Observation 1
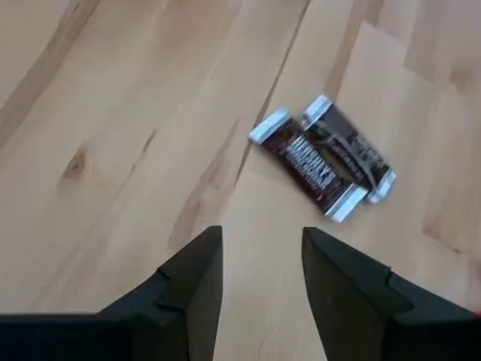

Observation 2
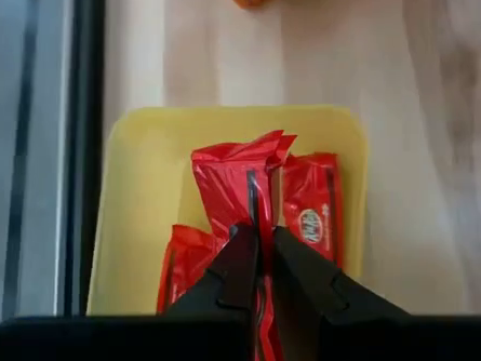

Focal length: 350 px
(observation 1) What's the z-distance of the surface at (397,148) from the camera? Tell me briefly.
Looks like 251mm.
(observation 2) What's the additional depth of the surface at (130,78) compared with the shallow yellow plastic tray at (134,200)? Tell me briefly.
Just about 61mm.
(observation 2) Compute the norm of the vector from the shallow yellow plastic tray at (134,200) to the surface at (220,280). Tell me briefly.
Somewhere around 144mm.
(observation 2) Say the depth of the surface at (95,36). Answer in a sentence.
Its depth is about 266mm.
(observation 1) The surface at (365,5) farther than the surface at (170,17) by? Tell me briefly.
Roughly 55mm farther from the camera.
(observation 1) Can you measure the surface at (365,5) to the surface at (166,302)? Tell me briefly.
roughly 293mm
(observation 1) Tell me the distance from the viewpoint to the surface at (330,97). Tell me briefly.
Maybe 245mm.
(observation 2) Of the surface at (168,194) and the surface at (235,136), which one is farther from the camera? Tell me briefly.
The surface at (168,194), I'd say.
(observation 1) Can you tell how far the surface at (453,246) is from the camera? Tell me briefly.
Looks like 244mm.
